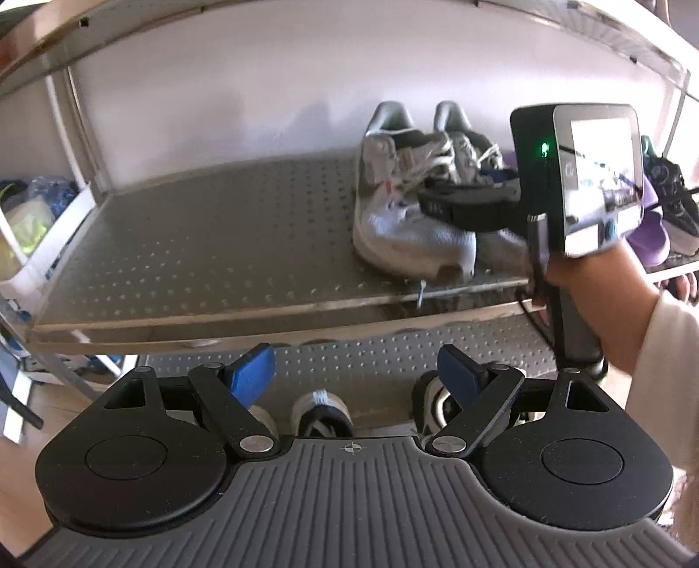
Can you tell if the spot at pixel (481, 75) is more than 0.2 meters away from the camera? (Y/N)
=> Y.
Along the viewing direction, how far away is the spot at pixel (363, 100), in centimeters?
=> Depth: 41 centimeters.
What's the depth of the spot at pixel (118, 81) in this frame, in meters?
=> Roughly 0.31 meters.
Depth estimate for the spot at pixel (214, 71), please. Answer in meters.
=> Around 0.34 meters.
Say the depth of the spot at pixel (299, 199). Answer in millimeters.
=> Looks like 366 millimeters.
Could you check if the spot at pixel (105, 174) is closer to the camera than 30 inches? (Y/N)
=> Y.
